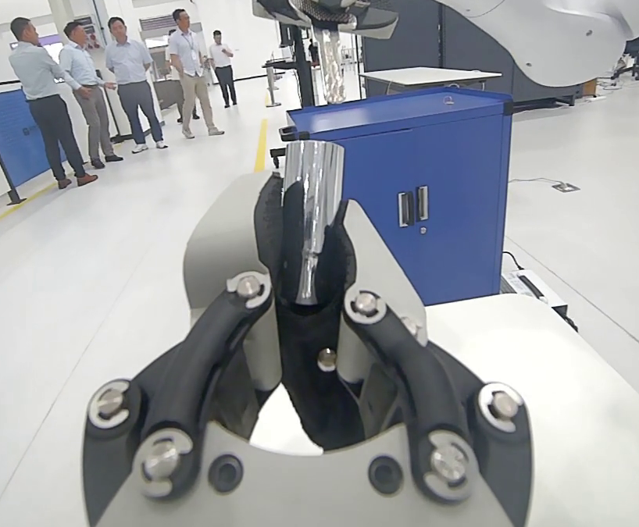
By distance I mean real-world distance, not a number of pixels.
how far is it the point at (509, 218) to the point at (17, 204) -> approximately 14.4ft
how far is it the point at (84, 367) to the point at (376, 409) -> approximately 5.7ft
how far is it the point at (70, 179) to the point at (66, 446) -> approximately 12.4ft
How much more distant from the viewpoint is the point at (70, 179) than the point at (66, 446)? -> approximately 9.2ft
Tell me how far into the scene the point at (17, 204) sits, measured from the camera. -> approximately 11.7ft
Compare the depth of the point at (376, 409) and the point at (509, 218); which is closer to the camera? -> the point at (376, 409)
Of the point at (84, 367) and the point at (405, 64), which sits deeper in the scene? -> the point at (405, 64)
